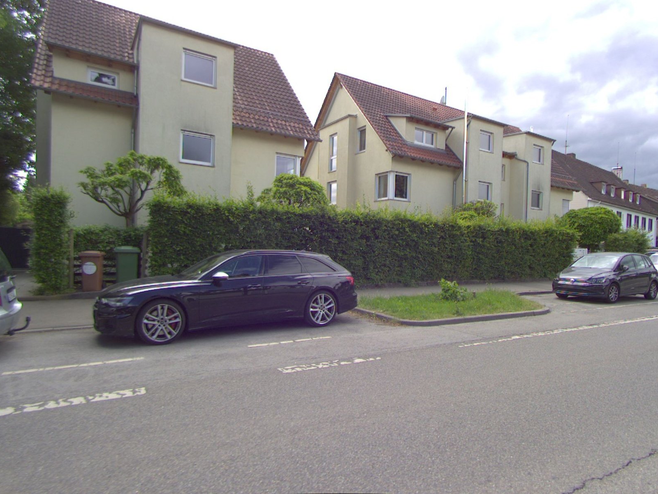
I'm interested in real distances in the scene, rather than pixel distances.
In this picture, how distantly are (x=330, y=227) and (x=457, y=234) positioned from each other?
592cm

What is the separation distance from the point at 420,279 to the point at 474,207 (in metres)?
5.70

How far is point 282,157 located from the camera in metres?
19.2

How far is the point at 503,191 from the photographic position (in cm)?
2534

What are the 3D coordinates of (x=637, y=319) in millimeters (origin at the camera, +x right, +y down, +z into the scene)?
(6657, 1507, 8493)

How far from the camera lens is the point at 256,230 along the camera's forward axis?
1186 cm

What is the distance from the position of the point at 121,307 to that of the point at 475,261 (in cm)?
1399

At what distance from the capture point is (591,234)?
77.1 feet

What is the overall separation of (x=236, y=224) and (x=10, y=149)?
16.0 metres

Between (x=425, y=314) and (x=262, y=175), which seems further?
(x=262, y=175)

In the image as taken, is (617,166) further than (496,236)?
Yes

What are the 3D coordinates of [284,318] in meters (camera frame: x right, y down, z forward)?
(-0.91, 1.40, 8.31)

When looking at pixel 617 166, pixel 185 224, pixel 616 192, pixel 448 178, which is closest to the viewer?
pixel 185 224

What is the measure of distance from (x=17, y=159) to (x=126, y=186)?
507 inches

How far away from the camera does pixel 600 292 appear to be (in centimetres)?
1229

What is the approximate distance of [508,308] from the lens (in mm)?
9376

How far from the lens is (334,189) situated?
2405cm

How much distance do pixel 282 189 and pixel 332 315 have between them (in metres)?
5.94

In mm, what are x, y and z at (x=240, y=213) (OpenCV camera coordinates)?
(-2511, -924, 11621)

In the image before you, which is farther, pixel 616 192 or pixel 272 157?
pixel 616 192

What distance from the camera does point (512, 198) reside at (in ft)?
82.1

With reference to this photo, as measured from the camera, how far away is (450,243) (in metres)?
15.9

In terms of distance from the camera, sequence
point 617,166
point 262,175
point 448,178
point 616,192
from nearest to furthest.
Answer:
point 262,175, point 448,178, point 616,192, point 617,166
